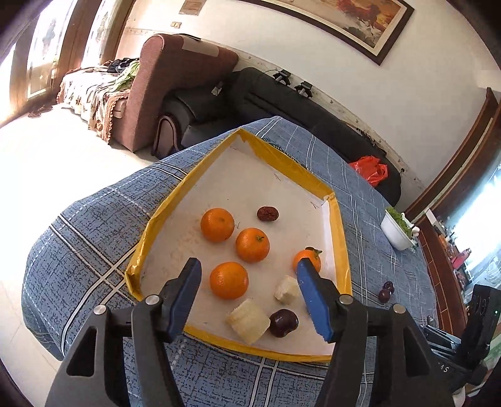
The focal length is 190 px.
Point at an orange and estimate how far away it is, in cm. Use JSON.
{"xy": [228, 277], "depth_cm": 15.7}
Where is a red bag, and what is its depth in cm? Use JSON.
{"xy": [369, 168], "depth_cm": 107.3}
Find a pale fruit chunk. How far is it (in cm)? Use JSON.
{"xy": [247, 320], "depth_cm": 13.8}
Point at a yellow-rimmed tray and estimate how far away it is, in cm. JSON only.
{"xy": [244, 175], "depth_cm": 31.0}
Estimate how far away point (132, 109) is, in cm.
100.8
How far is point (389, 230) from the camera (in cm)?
43.4
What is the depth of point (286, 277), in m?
0.20
